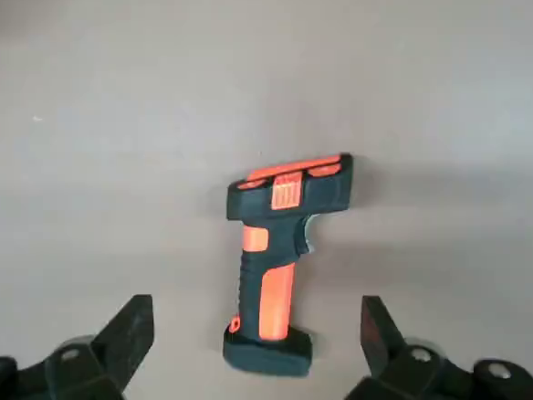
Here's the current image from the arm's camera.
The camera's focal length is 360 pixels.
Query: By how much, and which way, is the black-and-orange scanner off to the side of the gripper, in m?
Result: right: 0.004m
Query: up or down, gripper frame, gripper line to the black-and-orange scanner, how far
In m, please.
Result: up: 0.024m
